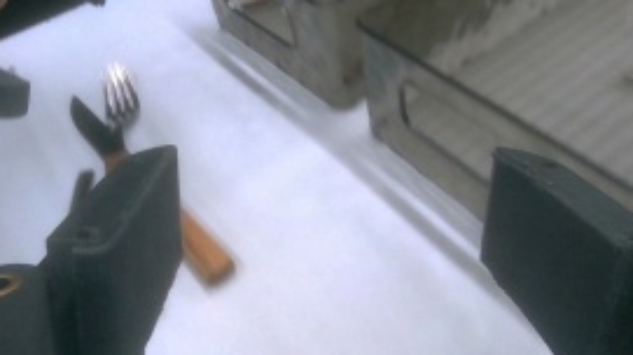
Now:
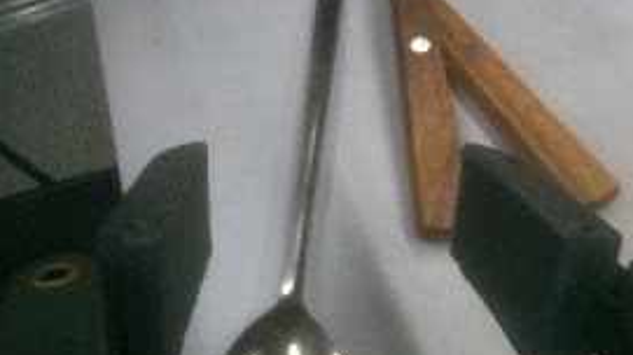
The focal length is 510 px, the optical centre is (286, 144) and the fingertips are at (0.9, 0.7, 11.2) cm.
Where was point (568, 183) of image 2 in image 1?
[200, 264]
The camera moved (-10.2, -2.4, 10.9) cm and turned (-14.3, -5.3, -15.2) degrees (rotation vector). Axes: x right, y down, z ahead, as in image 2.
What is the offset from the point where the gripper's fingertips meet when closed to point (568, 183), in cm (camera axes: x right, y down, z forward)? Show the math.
Same point in image 1: (200, 264)
Lens distortion: small
With the camera's turn undone = (200, 264) rotated by (14.3, 5.3, 15.2) degrees = (238, 116)
Shift in x = 238 - 568 = -330 px
Pixels from centre = 238 - 286 = -48 px
Depth = (focal length * move right - pixels from centre * move ahead) / shift = (510 * (-10.2) - (-48) * 10.9) / (-330) = (-5202 - (-523.2)) / (-330) = -4678.8 / (-330) = 14.2 cm
Right of the camera = (x - centre x) * depth / focal length = (568 - 286) * 14.2 / 510 = 7.9 cm
Down from the camera = (y - centre y) * depth / focal length = (183 - 144) * 14.2 / 510 = 1.1 cm
Offset = (right, down, depth) - fingertips = (7.9, 1.1, 14.2) - (0.9, 0.7, 11.2) = (7.0, 0.4, 3.0) cm
Between the fingers? no
